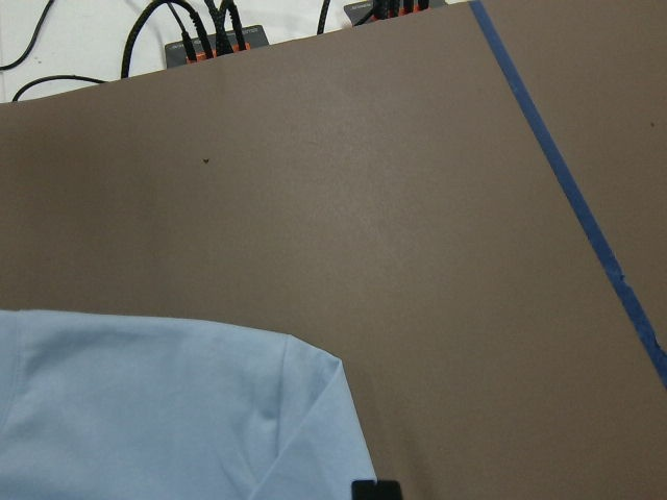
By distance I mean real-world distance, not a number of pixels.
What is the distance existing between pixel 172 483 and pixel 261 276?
11.3cm

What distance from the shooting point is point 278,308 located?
0.269 metres

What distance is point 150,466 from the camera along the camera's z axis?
0.776 feet

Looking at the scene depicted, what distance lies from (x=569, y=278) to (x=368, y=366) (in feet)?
0.421

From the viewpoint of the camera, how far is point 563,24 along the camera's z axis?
1.161ft

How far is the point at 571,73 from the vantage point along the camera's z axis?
0.337m

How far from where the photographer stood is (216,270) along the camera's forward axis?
277 millimetres

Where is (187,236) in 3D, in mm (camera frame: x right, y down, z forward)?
(-87, -7, 285)

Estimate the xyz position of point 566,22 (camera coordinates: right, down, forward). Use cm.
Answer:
(17.1, -16.7, 35.5)

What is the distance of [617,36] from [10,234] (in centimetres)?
42.9

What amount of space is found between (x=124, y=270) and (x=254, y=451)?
0.412ft

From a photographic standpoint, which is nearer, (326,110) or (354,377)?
(354,377)

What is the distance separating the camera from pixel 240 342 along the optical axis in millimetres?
257

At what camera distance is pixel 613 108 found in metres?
0.326

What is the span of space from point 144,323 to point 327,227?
0.381 ft

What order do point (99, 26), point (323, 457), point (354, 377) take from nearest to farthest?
point (323, 457), point (354, 377), point (99, 26)

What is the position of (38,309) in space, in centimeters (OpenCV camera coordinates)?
(-16.5, 3.4, 26.7)

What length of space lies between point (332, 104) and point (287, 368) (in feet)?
0.576

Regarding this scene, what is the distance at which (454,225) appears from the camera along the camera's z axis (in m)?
0.291

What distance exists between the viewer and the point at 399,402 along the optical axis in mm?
252

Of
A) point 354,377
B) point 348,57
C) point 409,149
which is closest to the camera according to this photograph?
point 354,377

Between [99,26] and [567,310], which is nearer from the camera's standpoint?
[567,310]

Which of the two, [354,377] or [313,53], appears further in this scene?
[313,53]
